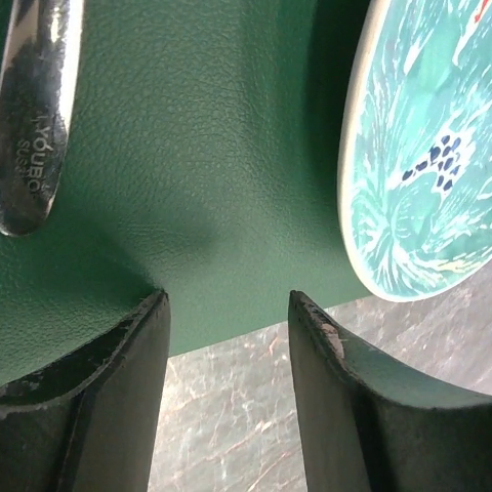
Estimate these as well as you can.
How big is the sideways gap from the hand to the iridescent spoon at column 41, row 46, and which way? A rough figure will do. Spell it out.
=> Left by four centimetres.
